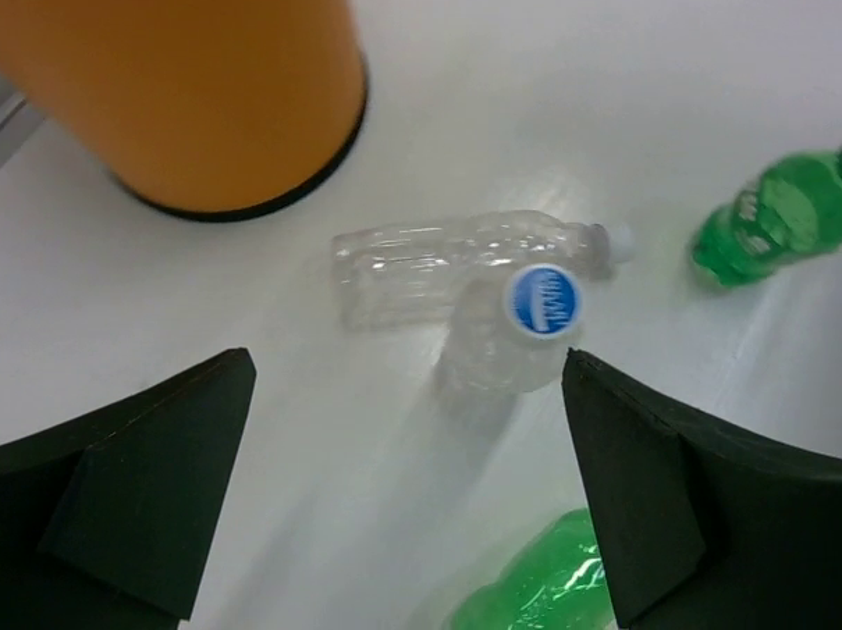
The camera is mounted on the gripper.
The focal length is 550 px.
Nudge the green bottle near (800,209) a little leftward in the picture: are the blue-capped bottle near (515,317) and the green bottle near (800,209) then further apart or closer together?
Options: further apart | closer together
closer together
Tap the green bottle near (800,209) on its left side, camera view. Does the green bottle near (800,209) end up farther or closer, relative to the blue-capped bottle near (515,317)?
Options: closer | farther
farther
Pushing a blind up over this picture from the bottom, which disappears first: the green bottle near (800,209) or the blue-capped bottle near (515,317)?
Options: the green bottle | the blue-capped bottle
the blue-capped bottle
